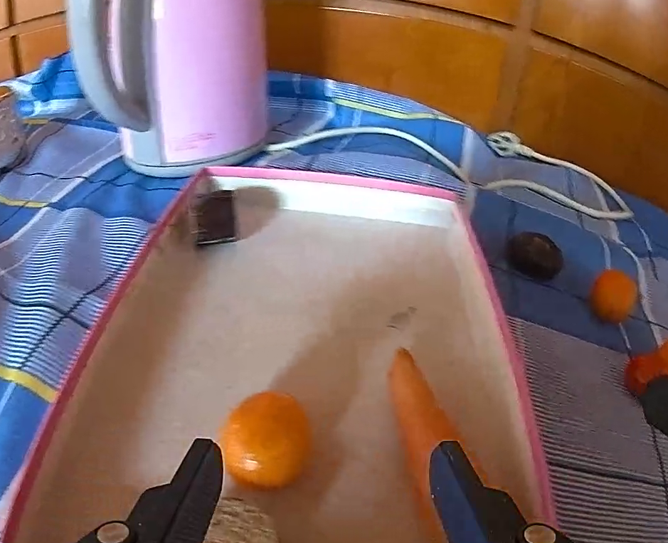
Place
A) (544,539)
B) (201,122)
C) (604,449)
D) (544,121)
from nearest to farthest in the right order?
(544,539)
(604,449)
(201,122)
(544,121)

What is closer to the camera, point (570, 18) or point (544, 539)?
point (544, 539)

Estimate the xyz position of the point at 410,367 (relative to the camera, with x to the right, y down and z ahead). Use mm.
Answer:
(33, 41, 181)

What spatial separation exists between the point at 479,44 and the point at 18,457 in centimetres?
56.1

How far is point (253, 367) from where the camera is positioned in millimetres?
201

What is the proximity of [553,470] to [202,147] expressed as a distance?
0.34 metres

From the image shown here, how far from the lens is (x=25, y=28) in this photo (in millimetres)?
512

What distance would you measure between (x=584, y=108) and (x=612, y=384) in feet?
1.26

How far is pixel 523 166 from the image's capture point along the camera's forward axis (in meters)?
0.45

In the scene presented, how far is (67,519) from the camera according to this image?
123 millimetres

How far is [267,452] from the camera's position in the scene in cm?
13.9

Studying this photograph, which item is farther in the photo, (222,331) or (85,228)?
(85,228)

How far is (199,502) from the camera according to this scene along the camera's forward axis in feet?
0.28

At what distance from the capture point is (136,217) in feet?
1.00

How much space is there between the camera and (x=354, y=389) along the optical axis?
0.20 metres

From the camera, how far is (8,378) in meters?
0.17

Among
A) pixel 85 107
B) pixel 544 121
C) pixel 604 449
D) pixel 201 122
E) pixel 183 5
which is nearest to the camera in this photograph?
pixel 604 449

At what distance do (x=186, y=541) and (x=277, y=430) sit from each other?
7.3cm

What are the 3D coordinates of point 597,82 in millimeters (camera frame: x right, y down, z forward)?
(319, -243, 430)

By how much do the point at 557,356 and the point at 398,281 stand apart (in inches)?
4.31

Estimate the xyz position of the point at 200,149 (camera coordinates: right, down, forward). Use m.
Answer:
(-0.111, -0.105, 0.349)

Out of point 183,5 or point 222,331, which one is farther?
point 183,5

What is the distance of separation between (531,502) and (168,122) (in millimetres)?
353
